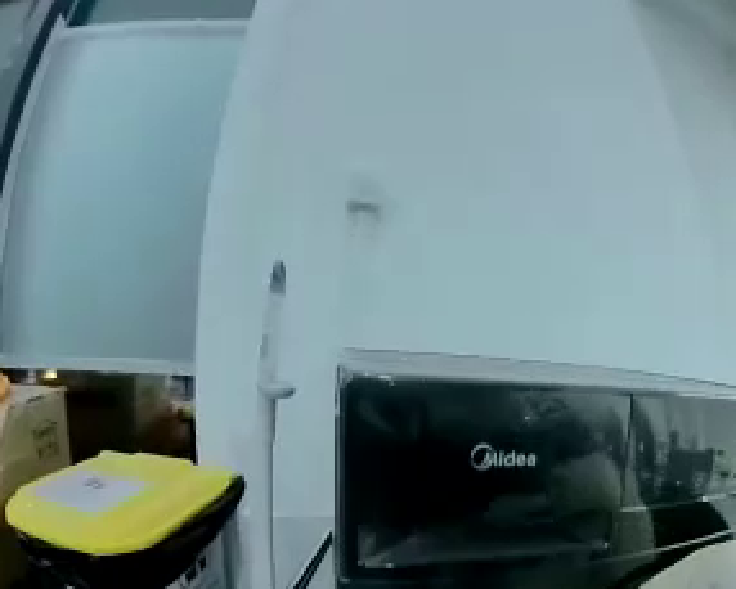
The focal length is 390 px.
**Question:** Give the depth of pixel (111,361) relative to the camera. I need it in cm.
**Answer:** Roughly 121.8 cm.

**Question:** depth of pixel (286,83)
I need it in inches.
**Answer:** Roughly 39.9 in.

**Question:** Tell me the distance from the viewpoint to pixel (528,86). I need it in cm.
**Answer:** Roughly 108.9 cm.

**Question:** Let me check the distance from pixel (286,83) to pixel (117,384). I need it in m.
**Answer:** Roughly 1.164 m.

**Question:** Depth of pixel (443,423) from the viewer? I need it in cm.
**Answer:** Roughly 22.3 cm.

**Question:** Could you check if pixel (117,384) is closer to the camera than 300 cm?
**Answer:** Yes.

